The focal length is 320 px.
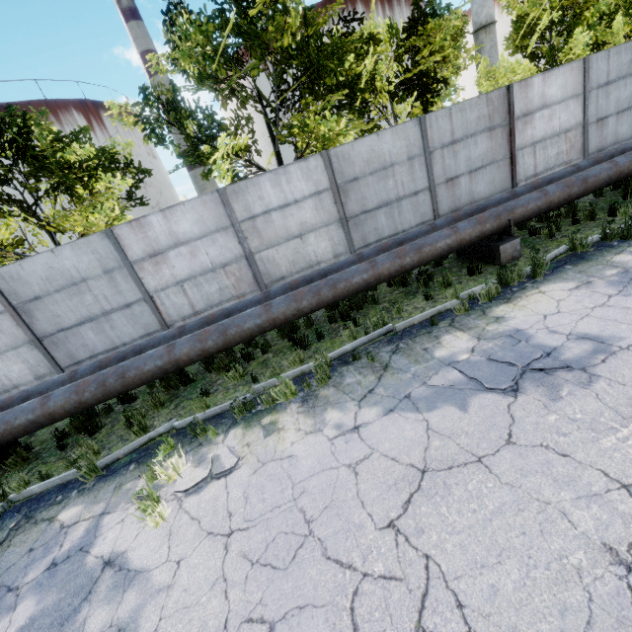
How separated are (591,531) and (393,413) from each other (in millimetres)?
2227

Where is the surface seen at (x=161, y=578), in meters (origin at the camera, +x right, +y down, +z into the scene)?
(-1.67, 2.84, 3.42)

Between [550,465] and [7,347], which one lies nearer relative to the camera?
[550,465]

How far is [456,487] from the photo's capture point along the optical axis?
325 centimetres

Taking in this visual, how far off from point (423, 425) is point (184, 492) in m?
3.35

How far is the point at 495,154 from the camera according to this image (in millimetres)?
9664

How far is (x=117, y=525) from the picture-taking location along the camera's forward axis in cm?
427

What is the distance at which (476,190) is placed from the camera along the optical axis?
32.5 ft

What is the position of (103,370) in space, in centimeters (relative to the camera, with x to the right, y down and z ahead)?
(-410, 106, 609)

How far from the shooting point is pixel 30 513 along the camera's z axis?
5078 mm

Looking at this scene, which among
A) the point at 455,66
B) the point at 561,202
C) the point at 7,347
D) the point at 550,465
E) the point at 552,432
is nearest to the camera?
the point at 550,465

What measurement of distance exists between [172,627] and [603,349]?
5901 mm

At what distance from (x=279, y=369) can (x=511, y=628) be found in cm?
492

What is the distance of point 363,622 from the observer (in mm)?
2547

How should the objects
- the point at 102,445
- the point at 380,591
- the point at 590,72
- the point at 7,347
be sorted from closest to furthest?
1. the point at 380,591
2. the point at 102,445
3. the point at 7,347
4. the point at 590,72

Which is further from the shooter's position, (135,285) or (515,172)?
(515,172)

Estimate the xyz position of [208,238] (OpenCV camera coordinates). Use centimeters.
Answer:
(-284, -206, 838)

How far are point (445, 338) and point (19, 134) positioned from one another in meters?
14.1

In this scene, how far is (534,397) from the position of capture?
12.8ft

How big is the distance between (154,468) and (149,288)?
5310 millimetres

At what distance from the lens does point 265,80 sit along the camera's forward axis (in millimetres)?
65812

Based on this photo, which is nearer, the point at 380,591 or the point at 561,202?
the point at 380,591

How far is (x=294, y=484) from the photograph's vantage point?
12.9 ft
